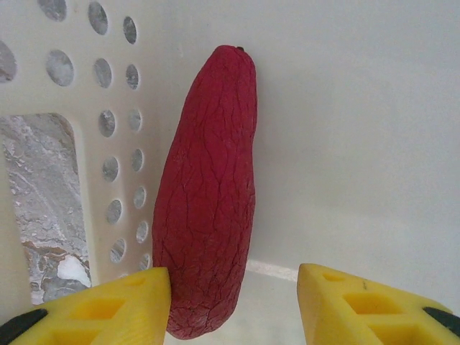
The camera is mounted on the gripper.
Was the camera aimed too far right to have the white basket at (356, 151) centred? no
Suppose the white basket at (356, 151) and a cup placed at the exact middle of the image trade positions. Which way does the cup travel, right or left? right
